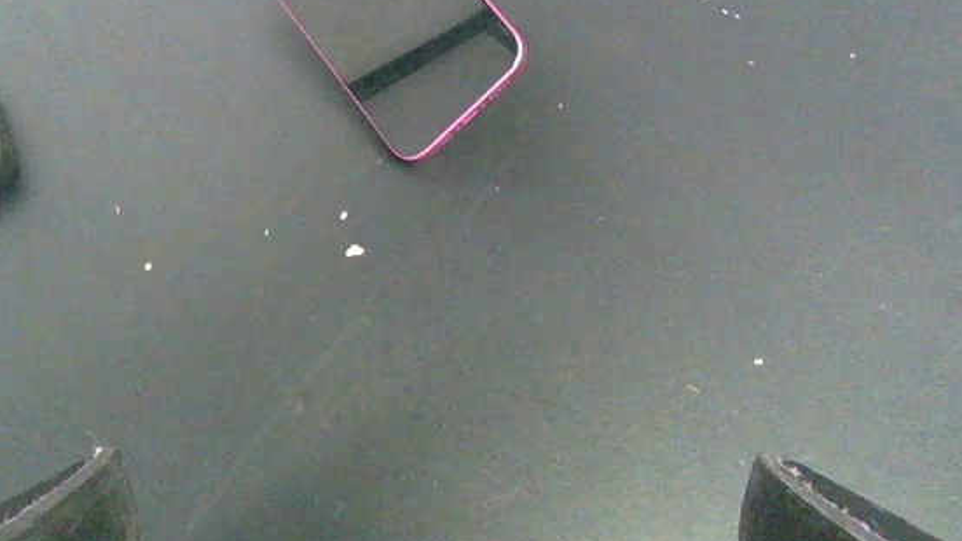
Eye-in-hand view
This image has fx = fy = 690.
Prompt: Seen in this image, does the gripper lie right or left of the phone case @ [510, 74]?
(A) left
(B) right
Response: A

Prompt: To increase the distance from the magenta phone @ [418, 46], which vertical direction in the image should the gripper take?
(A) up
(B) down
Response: B

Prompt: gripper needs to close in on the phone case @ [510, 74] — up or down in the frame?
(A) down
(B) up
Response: B

